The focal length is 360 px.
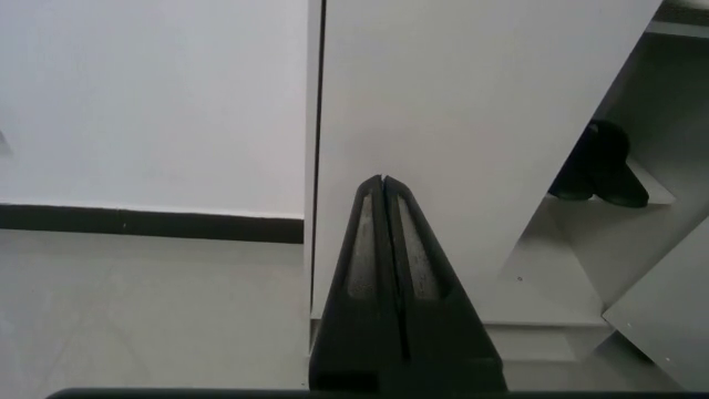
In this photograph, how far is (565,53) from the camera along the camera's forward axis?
0.261 m

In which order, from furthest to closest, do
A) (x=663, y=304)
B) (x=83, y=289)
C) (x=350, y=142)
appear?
1. (x=83, y=289)
2. (x=663, y=304)
3. (x=350, y=142)

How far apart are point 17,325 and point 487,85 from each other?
0.776m

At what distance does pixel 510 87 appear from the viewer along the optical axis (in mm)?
275

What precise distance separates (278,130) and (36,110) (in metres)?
0.381

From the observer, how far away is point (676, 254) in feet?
1.473

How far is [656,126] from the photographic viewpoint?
50.6 centimetres

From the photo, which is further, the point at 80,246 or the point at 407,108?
the point at 80,246

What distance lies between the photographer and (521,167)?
0.329m

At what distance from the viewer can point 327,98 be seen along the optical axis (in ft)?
0.876

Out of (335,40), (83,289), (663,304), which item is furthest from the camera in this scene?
(83,289)

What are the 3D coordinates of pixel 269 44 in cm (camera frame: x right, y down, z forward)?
(-11.7, -22.3, 51.0)

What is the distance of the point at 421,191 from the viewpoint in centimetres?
33.6

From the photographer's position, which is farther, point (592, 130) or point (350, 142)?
point (592, 130)

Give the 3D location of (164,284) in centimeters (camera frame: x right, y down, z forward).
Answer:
(-34.3, 14.8, 65.7)

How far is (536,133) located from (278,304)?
508mm

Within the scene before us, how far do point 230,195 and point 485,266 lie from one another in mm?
473

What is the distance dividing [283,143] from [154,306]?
0.360 meters

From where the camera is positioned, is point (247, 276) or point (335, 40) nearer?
point (335, 40)

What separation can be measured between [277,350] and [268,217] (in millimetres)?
249

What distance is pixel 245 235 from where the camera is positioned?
28.74 inches

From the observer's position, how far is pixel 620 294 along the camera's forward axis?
0.541 meters

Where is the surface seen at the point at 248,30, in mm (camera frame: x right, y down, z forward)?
(-143, -237, 496)
